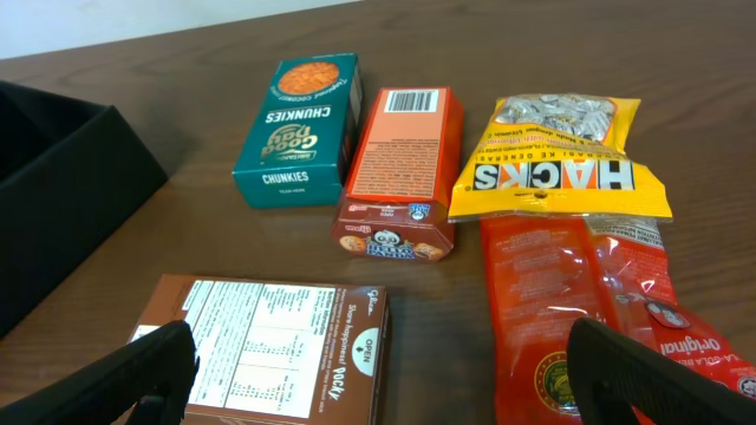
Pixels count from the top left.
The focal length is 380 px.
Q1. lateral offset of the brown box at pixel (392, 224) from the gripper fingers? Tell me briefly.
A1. Roughly 10 mm right for the brown box at pixel (392, 224).

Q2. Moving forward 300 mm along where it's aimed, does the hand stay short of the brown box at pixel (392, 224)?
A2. no

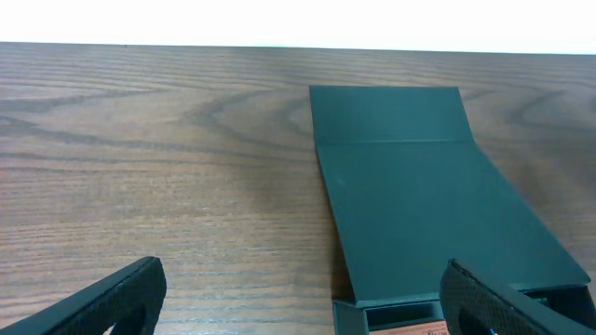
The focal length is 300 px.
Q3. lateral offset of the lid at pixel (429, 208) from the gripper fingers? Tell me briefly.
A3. Roughly 123 mm right for the lid at pixel (429, 208).

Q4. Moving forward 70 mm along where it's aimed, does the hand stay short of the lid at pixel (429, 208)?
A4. yes

